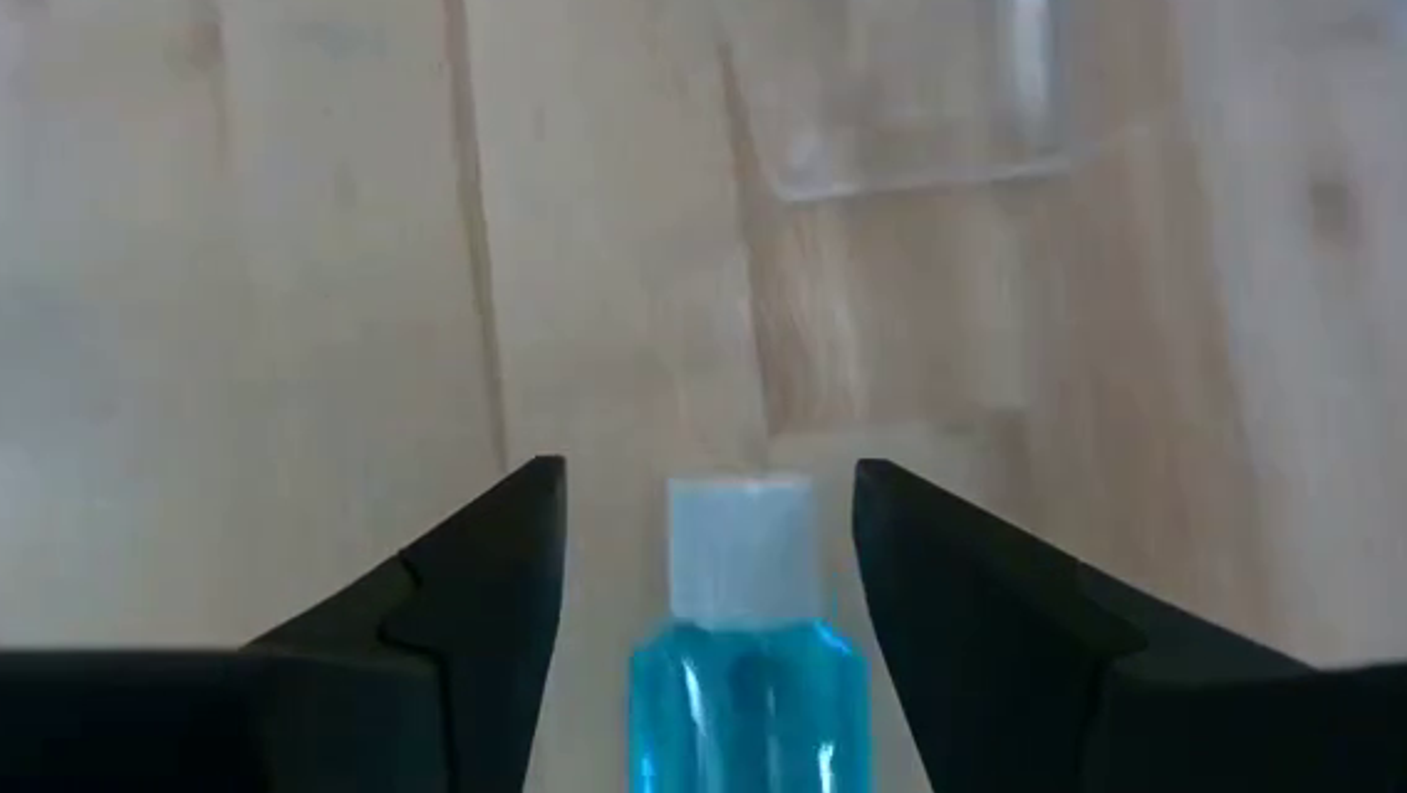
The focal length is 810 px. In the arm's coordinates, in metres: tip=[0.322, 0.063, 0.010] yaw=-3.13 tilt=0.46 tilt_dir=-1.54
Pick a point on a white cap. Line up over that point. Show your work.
White cap: at (741, 521)
Where the gripper would land: (709, 486)
Offset right in the picture ≈ 0.004 m
Offset up in the picture ≈ -0.005 m
Picture right, in the arm's axes = (cos(yaw), sin(yaw)) = (cos(-3.13), sin(-3.13)) = (-1.000, -0.012)
Picture up, in the arm's axes = (-sin(yaw), cos(yaw)) = (0.012, -1.000)
Move = offset right × picture right + offset up × picture up = 0.004 × (-1.000, -0.012) + (-0.005) × (0.012, -1.000) = (-0.004, 0.005) m
Goal = tip + move = (0.322, 0.063) + (-0.004, 0.005) = (0.318, 0.068) m
Distance to move = √((-0.004)² + 0.005²) = 0.006 m
Already lined up (within 0.02 m)? 0.006 < 0.02, so yes
